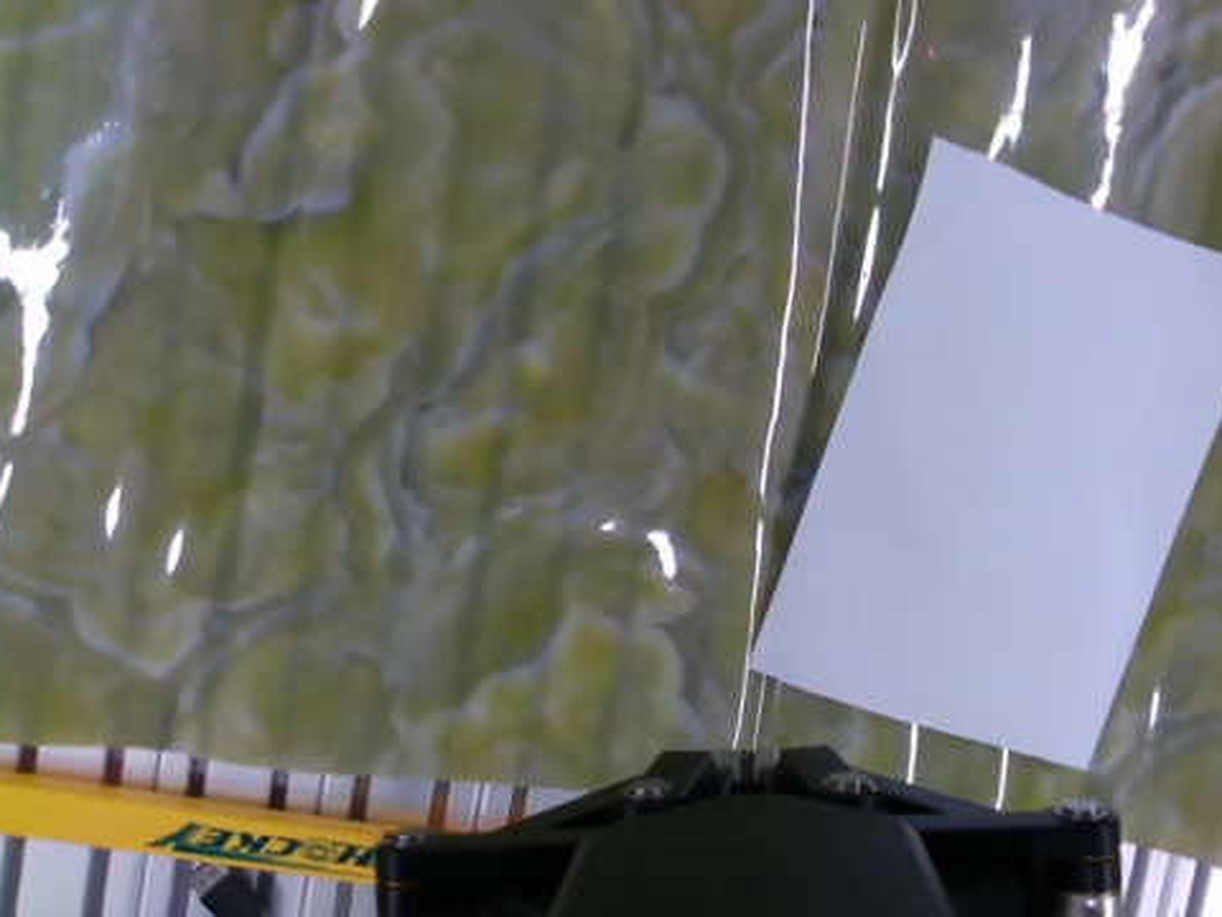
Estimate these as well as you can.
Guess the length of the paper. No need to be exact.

Estimated 0.30 meters.

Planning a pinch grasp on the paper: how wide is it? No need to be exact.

Just about 0.21 meters.

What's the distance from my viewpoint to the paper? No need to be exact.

Around 0.63 meters.

